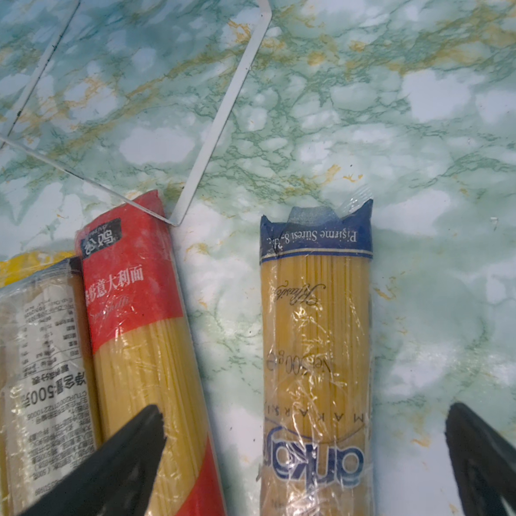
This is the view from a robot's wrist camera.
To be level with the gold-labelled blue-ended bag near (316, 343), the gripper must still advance 0.06 metres.
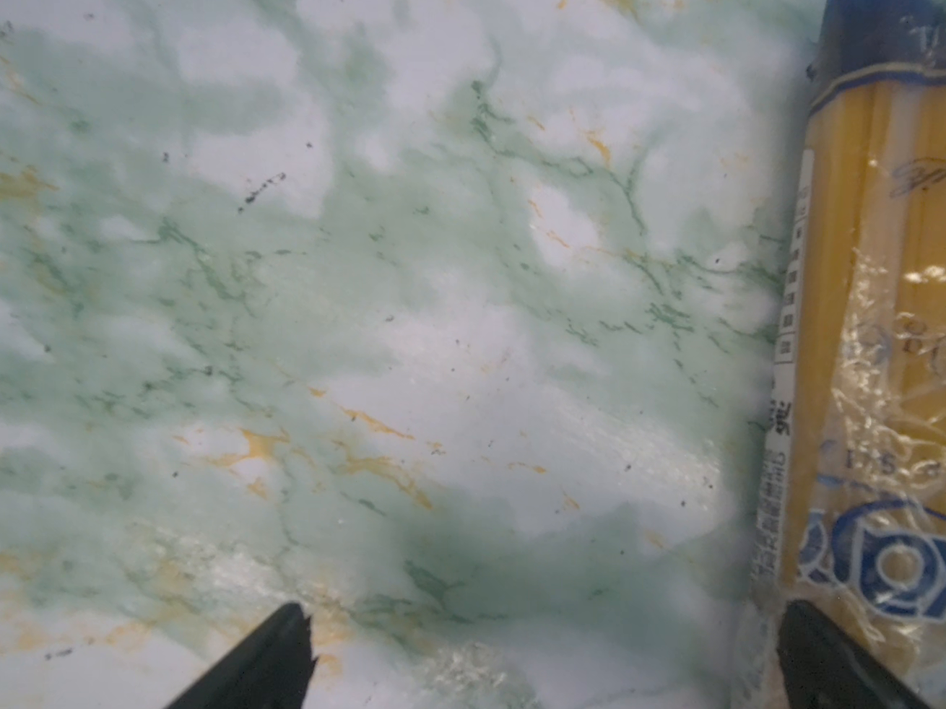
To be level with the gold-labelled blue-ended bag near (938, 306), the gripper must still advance 0.04 metres.
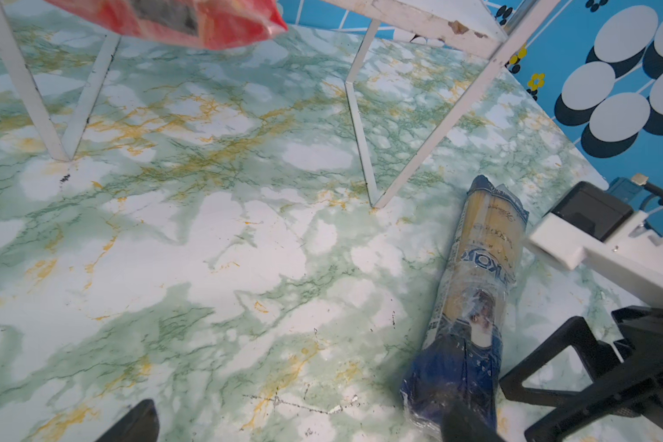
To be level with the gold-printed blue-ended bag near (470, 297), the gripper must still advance 0.14 metres.
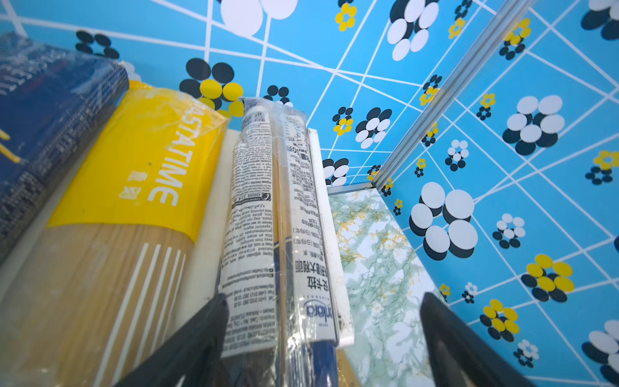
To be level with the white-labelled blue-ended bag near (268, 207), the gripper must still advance 0.07 metres.
